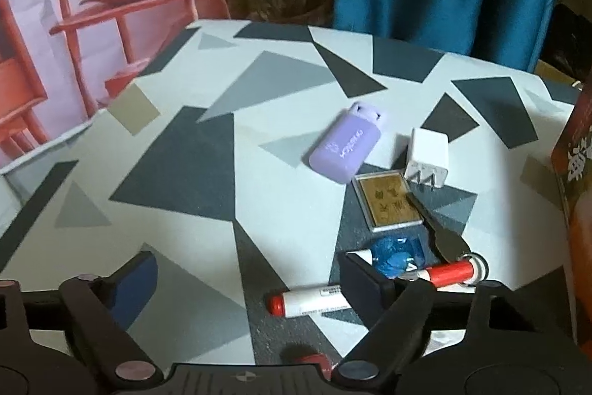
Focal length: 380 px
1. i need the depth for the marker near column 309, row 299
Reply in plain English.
236 mm.
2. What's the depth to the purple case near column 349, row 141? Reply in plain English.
It's about 319 mm away.
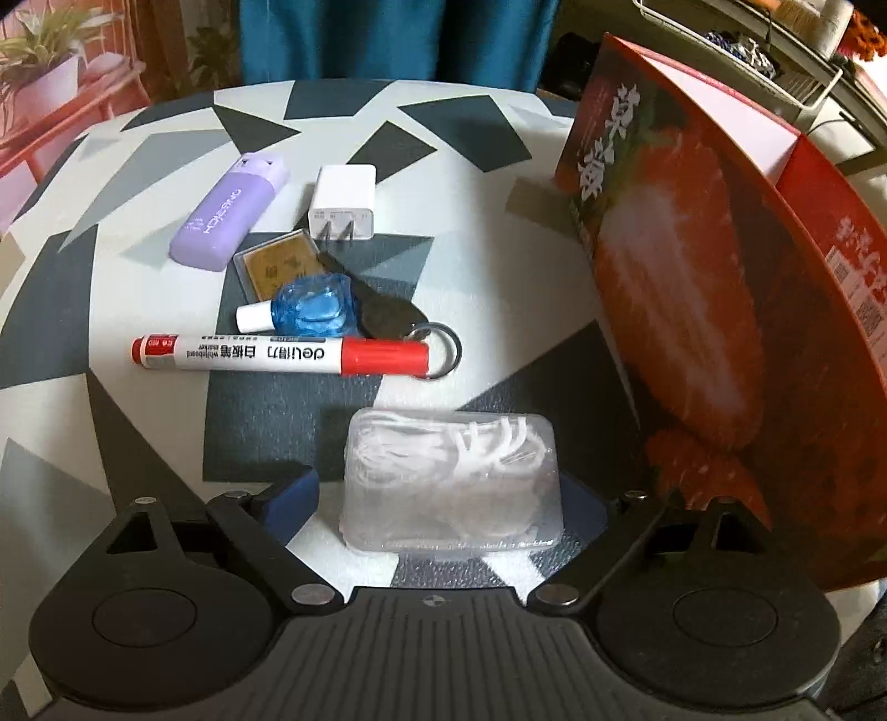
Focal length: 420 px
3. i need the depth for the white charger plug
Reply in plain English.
212 mm.
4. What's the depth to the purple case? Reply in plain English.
It's about 193 mm away.
